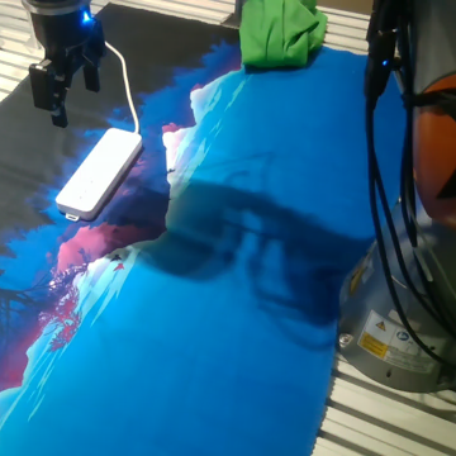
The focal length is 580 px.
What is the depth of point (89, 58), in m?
0.784
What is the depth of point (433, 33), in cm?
47.5
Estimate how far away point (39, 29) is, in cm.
70.8
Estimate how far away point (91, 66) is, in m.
0.822
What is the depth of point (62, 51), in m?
0.731
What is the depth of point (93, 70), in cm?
82.5
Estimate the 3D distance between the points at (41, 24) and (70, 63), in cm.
6.3
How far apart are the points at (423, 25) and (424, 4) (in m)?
0.017
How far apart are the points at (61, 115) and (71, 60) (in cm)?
7.7
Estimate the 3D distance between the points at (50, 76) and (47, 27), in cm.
5.8
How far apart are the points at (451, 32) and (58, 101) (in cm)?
46.6
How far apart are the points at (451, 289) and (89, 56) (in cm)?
53.0
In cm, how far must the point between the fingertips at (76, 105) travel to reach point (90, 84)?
4.4
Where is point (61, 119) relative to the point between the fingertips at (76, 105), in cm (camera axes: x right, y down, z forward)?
-1.5, 2.7, -4.0
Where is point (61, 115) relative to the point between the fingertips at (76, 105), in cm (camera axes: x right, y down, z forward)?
-1.5, 2.3, -4.5
